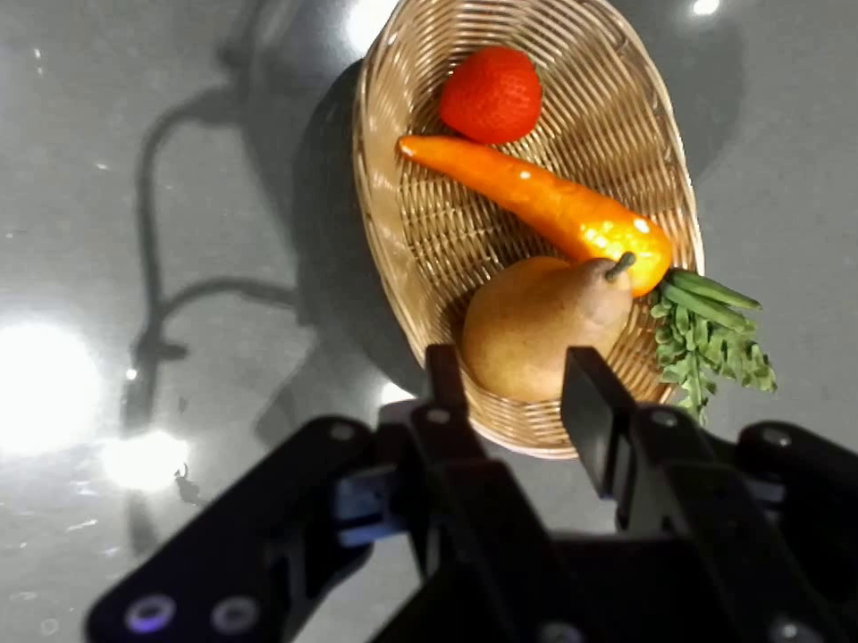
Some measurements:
Input: Suppose the image is mirrored top-to-bottom; is the brownish pear at pixel x=551, y=306 then positioned higher in it than the red strawberry at pixel x=492, y=92?
Output: yes
Input: Someone sharing the camera's viewpoint is told to glance toward the orange carrot at pixel x=587, y=224. With 12 o'clock straight ahead, should they glance nearer 9 o'clock or 3 o'clock?
Output: 3 o'clock
